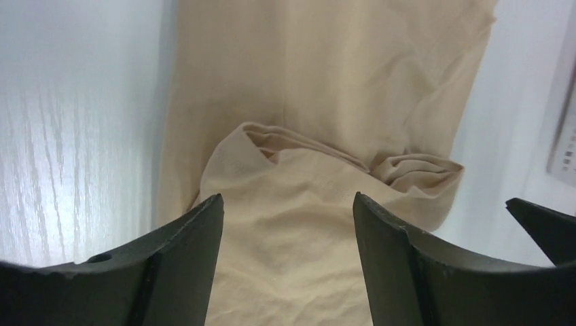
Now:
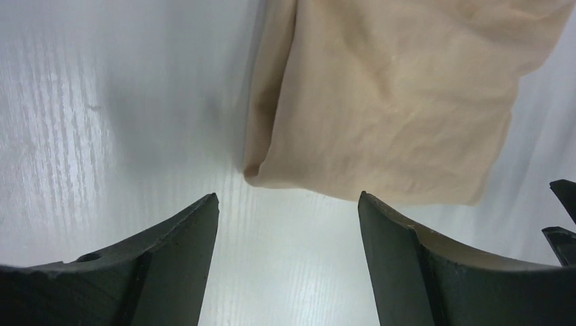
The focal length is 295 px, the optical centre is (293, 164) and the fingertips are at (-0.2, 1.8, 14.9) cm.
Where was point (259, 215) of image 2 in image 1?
out of view
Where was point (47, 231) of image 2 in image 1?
out of view
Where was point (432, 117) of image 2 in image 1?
[333, 293]
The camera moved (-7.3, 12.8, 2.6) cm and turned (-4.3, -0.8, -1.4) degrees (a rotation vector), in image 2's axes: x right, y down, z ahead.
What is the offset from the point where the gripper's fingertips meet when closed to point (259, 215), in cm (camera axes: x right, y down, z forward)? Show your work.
Match in image 1: out of view, so can't triangulate
Estimated depth ≈ 20.4 cm
Right of the camera = (x - centre x) * depth / focal length = (259 - 293) * 20.4 / 295 = -2.4 cm
Down from the camera = (y - centre y) * depth / focal length = (215 - 164) * 20.4 / 295 = 3.5 cm
From the fingertips = (right, down, depth) - fingertips = (-2.4, 3.5, 20.4) - (-0.2, 1.8, 14.9) = (-2.2, 1.7, 5.5) cm
Is that point where the fingertips would close? no
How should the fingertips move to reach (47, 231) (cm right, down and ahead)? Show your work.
Match in image 1: out of view, so can't triangulate
Estimated depth ≈ 15.0 cm
Right of the camera ≈ -12.7 cm
Down from the camera ≈ 3.5 cm
From the fingertips = (right, down, depth) - fingertips = (-12.7, 3.5, 15.0) - (-0.2, 1.8, 14.9) = (-12.5, 1.7, 0.1) cm
Is that point where the fingertips would close? no
